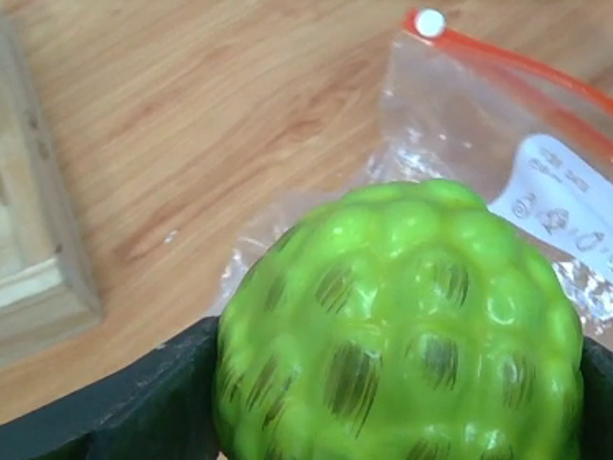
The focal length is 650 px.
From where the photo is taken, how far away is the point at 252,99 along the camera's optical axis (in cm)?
44.7

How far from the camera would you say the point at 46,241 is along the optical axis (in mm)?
345

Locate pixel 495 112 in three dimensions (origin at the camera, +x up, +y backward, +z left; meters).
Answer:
(0.065, -0.349, -0.104)

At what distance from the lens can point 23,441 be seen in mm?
84

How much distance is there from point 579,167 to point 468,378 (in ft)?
0.714

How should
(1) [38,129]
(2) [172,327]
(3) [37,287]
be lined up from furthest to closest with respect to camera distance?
(1) [38,129] → (2) [172,327] → (3) [37,287]

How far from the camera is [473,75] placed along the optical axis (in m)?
0.351

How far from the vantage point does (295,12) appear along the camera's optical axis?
0.484m

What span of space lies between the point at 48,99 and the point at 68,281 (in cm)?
17.3

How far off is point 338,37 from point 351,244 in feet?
1.259

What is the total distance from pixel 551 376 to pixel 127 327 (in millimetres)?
307

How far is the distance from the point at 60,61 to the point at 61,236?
0.560 feet

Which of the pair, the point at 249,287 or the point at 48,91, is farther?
the point at 48,91

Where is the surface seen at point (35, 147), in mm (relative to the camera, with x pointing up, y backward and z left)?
(46, -393, 152)

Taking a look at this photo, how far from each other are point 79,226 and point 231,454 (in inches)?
12.57

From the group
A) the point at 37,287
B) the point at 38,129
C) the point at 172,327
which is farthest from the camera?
the point at 38,129

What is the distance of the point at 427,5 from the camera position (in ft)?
1.562

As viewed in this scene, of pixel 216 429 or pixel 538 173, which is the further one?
pixel 538 173

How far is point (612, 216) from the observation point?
0.887 feet

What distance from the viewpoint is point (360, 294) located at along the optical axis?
0.104m

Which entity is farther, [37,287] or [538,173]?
[37,287]

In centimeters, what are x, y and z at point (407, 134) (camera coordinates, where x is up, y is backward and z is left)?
(5.8, -39.3, -6.2)

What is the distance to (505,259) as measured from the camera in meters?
0.109
